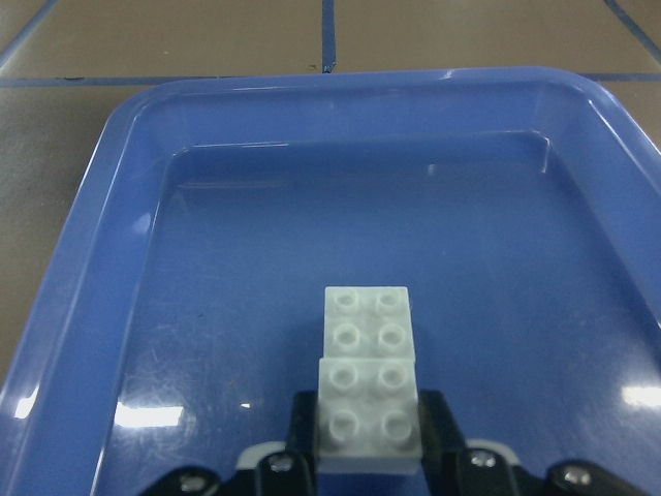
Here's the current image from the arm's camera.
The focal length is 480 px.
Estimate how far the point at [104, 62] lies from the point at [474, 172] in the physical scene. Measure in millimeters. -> The distance from the point at [474, 172] to the point at [104, 62] is 272 mm.
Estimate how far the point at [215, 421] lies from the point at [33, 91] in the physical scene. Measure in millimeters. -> The distance from the point at [33, 91] to the point at [215, 421] is 274 mm.
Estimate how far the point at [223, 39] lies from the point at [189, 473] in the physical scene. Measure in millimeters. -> The distance from the point at [189, 473] to the point at [223, 39] is 338 mm.
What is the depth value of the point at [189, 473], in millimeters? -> Looking through the camera, the point at [189, 473] is about 106 mm away.
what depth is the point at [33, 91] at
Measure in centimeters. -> The estimated depth of the point at [33, 91] from the camera is 32.1 cm.
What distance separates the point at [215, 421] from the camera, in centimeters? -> In camera coordinates, the point at [215, 421] has a depth of 17.3 cm.
